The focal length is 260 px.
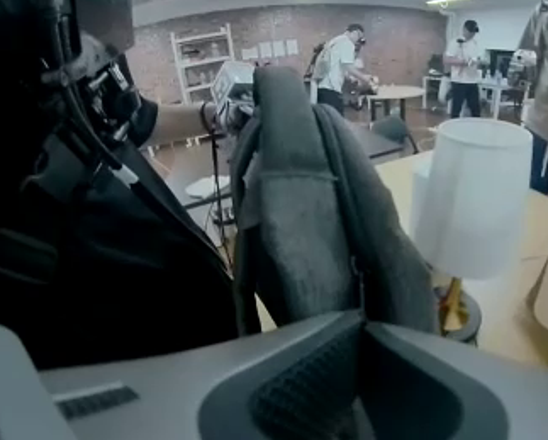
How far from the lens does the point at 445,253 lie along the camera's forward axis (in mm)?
270

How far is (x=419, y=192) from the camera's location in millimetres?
490

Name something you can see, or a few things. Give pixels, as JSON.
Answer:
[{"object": "bag", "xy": [316, 204]}]

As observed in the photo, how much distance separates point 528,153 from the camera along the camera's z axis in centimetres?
17.4

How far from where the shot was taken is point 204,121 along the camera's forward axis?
1.559 ft

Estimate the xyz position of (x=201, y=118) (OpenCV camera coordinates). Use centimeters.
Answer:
(-14.4, -18.5, 47.7)

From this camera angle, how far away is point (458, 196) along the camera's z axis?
0.231 metres

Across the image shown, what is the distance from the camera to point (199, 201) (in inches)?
42.77

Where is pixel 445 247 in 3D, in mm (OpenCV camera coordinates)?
(206, 40, 268)

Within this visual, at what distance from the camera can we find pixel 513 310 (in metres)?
0.362

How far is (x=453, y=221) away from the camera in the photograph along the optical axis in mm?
247
